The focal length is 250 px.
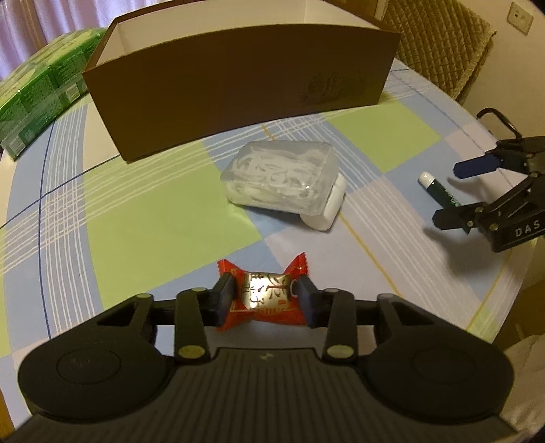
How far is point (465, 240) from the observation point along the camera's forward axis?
206 millimetres

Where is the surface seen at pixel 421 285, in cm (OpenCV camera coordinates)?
(12.8, 5.4, 18.3)

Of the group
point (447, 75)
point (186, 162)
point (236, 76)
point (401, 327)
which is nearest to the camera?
point (401, 327)

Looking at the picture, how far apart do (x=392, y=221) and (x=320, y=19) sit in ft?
1.168

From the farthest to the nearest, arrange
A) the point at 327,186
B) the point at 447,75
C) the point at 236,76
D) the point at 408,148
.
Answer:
1. the point at 447,75
2. the point at 408,148
3. the point at 236,76
4. the point at 327,186

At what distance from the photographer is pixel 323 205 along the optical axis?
0.174 meters

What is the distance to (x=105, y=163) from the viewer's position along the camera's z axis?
9.18 inches

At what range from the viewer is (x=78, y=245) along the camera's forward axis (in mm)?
183

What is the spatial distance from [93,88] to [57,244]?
0.150 m

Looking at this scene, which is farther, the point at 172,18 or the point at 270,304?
the point at 172,18

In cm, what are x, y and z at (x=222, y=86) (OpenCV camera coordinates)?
(-4.4, -12.1, 20.1)

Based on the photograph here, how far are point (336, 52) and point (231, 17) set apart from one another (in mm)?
238

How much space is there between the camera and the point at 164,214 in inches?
8.06

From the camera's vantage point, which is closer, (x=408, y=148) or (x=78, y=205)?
(x=78, y=205)

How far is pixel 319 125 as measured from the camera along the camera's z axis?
269 mm

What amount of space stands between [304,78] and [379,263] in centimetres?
19.1

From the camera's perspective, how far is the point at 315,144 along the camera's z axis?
188 mm

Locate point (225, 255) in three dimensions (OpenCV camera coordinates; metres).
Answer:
(-0.036, 0.026, 0.191)

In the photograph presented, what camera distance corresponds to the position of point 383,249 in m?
0.199

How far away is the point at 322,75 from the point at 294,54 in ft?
0.154

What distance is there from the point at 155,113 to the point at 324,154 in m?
0.151

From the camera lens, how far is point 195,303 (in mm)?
87

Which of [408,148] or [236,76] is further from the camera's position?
[408,148]
